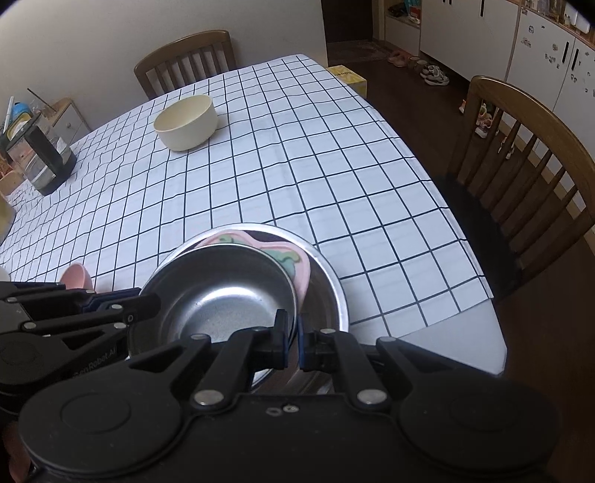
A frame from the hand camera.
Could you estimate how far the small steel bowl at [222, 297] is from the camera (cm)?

19.4 centimetres.

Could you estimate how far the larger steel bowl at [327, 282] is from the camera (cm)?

18.9 centimetres.

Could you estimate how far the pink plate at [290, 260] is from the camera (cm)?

17.9 centimetres.

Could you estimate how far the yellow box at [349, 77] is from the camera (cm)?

110.8 centimetres.

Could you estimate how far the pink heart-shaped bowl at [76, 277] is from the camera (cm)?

26.6 centimetres.

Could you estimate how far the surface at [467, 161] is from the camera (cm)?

127.1 centimetres.

